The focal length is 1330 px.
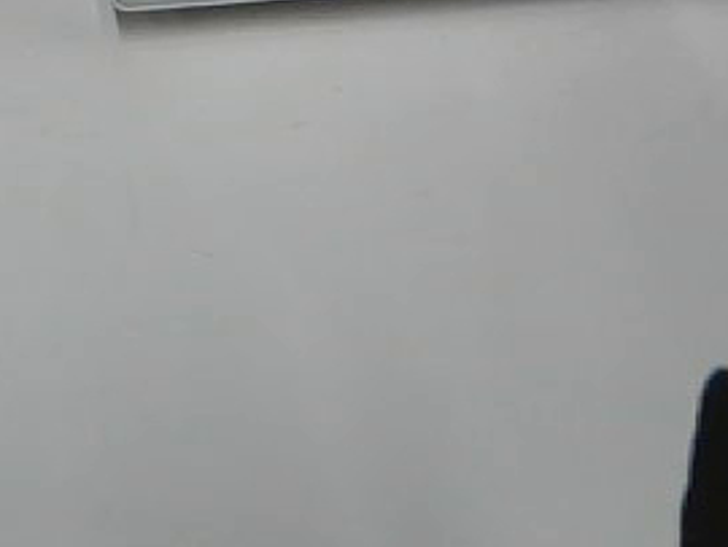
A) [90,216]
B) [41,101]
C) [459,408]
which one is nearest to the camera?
[459,408]

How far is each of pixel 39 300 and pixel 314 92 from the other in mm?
143

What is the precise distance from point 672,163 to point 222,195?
0.17 metres

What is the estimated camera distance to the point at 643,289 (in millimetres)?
476

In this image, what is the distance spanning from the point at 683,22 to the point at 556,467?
0.22 meters

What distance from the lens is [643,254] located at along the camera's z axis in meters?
0.48

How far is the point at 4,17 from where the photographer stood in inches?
20.90

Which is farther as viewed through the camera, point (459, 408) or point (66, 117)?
point (66, 117)

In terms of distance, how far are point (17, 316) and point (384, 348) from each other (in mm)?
124

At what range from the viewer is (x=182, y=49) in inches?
20.79

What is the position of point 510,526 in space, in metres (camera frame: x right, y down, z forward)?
(0.043, 0.075, 0.413)

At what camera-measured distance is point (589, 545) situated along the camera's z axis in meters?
0.41

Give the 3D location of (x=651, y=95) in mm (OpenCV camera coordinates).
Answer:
(109, -69, 537)

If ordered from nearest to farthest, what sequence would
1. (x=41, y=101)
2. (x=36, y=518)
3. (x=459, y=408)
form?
(x=36, y=518), (x=459, y=408), (x=41, y=101)

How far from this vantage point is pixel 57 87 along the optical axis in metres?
0.51

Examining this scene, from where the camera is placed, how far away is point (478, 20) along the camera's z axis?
1.824 ft

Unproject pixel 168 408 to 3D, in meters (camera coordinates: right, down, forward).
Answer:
(-0.062, 0.043, 0.425)

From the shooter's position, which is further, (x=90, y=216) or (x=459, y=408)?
(x=90, y=216)

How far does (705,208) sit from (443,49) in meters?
0.12

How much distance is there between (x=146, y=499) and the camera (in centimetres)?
40.4

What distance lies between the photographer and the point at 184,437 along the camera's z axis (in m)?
0.42

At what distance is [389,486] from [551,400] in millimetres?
63
